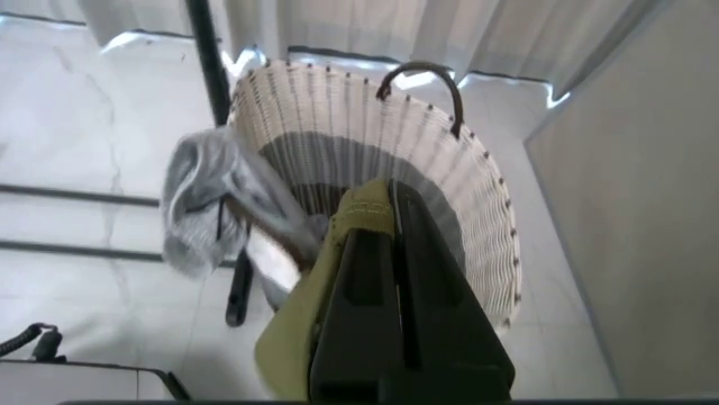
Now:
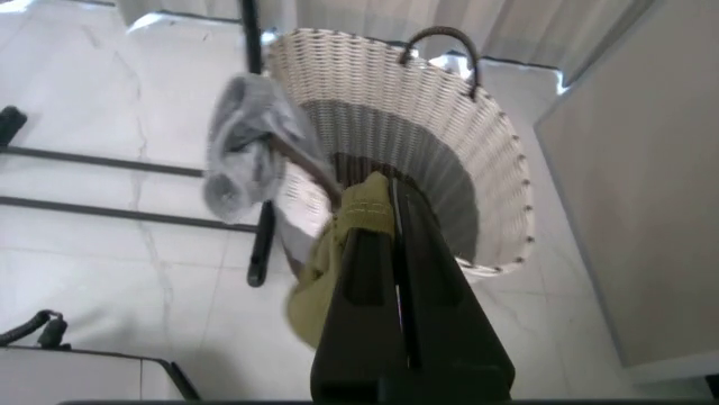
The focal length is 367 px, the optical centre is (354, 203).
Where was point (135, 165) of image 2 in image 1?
[107, 198]
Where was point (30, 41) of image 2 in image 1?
out of view
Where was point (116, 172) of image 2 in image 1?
[87, 206]
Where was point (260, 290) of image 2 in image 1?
[239, 330]
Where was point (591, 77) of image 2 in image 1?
[581, 93]
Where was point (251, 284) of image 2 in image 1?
[229, 323]
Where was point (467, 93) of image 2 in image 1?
[450, 129]
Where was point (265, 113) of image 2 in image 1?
[223, 173]
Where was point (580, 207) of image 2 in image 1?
[573, 229]
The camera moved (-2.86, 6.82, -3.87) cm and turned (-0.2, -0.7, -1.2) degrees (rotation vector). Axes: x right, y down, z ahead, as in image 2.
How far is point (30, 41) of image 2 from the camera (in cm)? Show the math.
In image 1: out of view, so can't triangulate
Depth by eye ≈ 113.1 cm
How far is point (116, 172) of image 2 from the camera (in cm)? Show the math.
In image 1: (87, 206)
Lens distortion: small
With the camera's turn undone = (87, 206) rotated by (0.2, 0.7, 1.2) degrees = (94, 199)
Parallax in y = 199 − 172 = 27 px
Pixels from centre = 199 − 203 = -4 px
Depth = (focal length × move down − pixels from centre × move ahead) ÷ parallax = (367 × 6.82 − (-4) × (-3.87)) ÷ 27 = (2502.94 − 15.48) ÷ 27 = 2487.46 ÷ 27 = 92.1 cm
